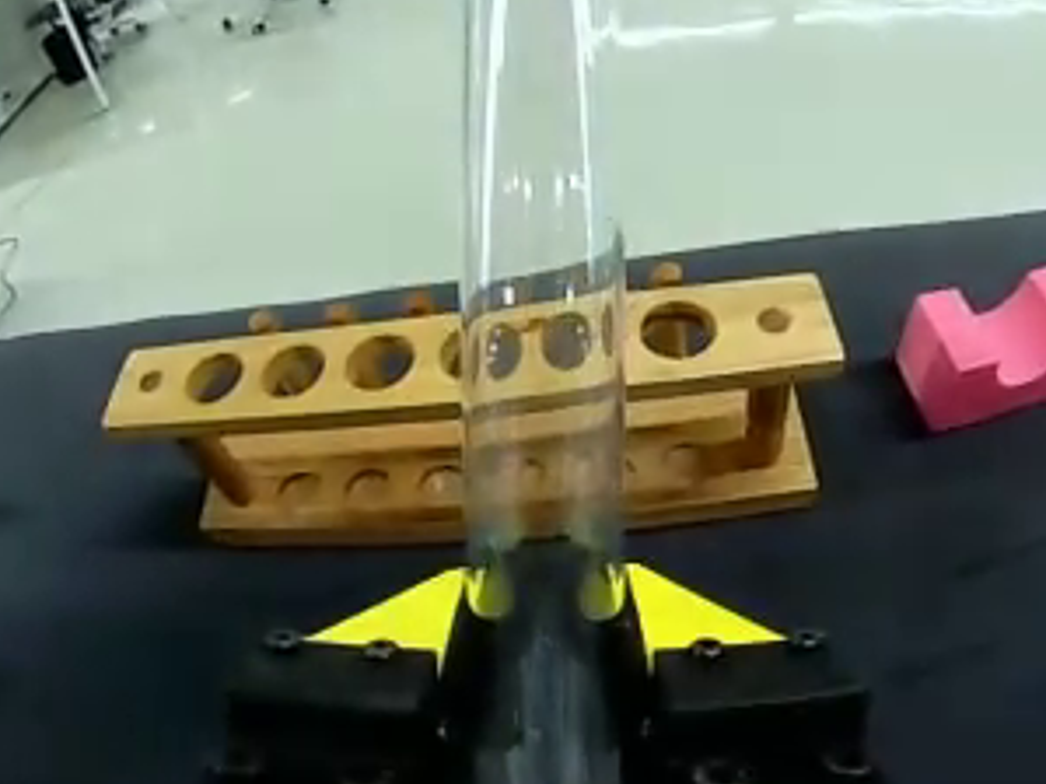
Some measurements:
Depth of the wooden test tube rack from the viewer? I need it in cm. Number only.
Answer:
27.4
